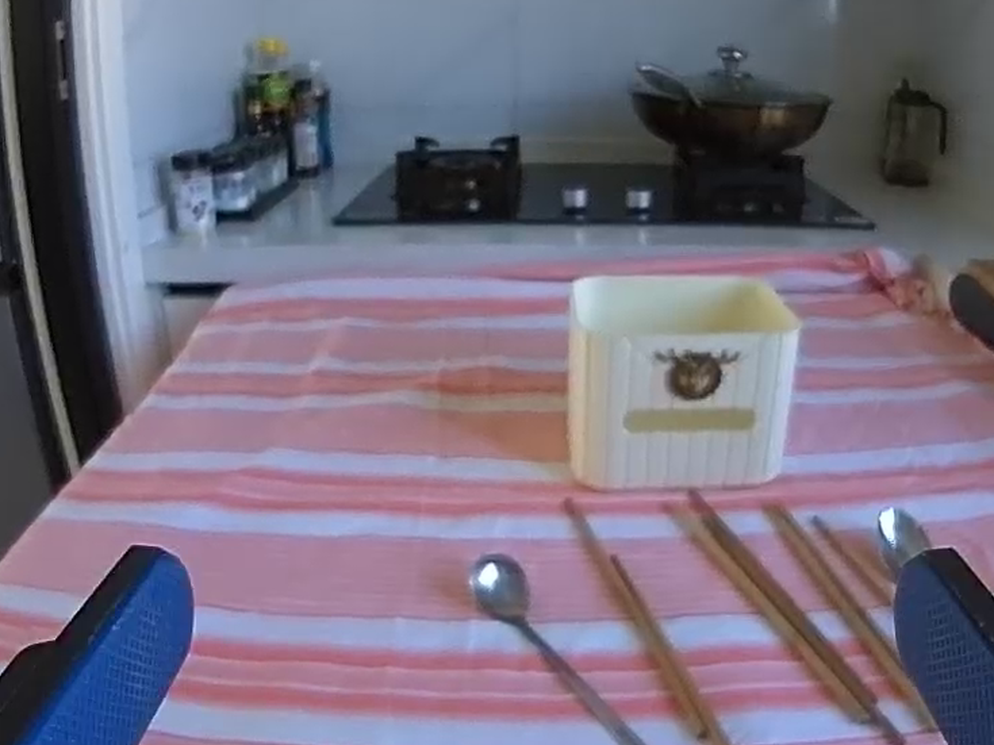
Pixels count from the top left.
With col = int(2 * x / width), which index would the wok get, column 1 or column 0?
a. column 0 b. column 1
b. column 1
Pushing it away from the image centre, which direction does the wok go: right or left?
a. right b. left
a. right
